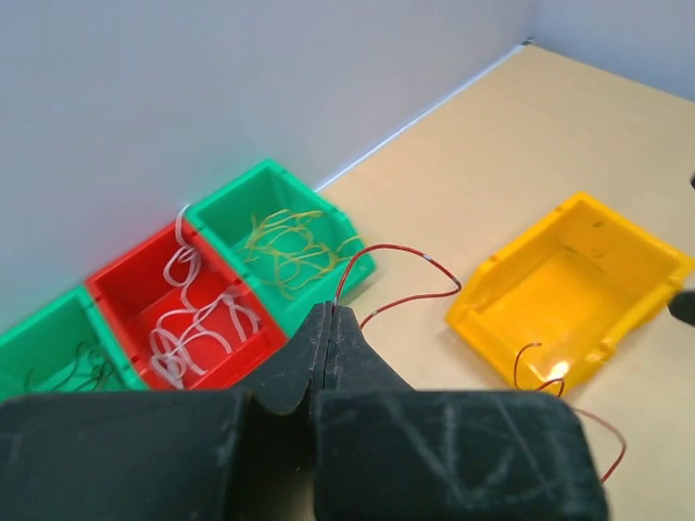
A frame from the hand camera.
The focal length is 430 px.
So how far away from us is the spot at (661, 62) in this picture? Answer in a sentence.
The spot at (661, 62) has a depth from the camera of 60.0 centimetres.

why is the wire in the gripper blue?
it isn't blue, it's red

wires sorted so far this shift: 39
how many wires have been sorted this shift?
39 wires

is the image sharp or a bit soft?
a bit soft, especially the background

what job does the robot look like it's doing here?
sorting cables into bins

